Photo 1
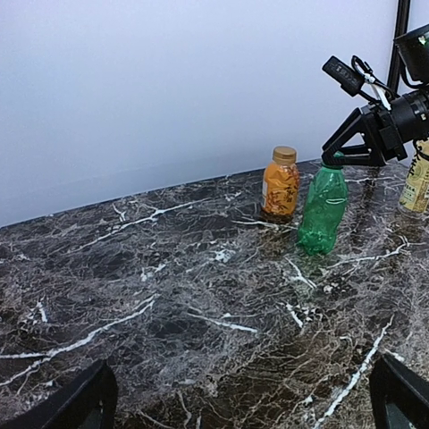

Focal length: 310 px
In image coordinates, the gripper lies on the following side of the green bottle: left.
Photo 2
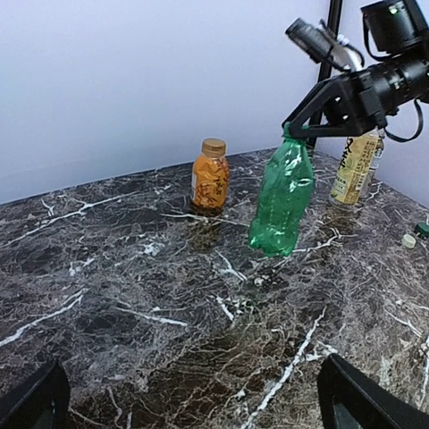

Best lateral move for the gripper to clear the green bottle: left.
